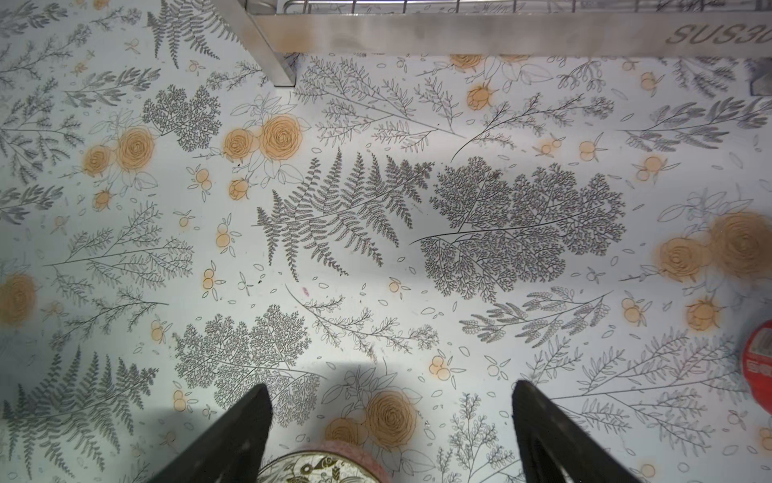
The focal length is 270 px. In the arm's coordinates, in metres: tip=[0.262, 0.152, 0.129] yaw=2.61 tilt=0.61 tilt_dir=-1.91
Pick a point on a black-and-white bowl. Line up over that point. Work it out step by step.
Black-and-white bowl: at (322, 468)
Where the gripper would land: (410, 334)
Error right in the picture ~ -0.065 m
Error up in the picture ~ -0.089 m
Picture right, in the arm's axes = (cos(yaw), sin(yaw)) = (cos(2.61), sin(2.61)) = (-0.862, 0.507)
Picture up, in the arm's axes = (-sin(yaw), cos(yaw)) = (-0.507, -0.862)
Move = error right * picture right + error up * picture up = -0.065 * (-0.862, 0.507) + (-0.089) * (-0.507, -0.862) = (0.101, 0.044) m
Target = tip + move = (0.262, 0.152) + (0.101, 0.044) = (0.363, 0.196) m
Distance to move = sqrt(0.101**2 + 0.044**2) = 0.110 m
Lined up before moving (within 0.02 m)? 0.110 >= 0.02, so no
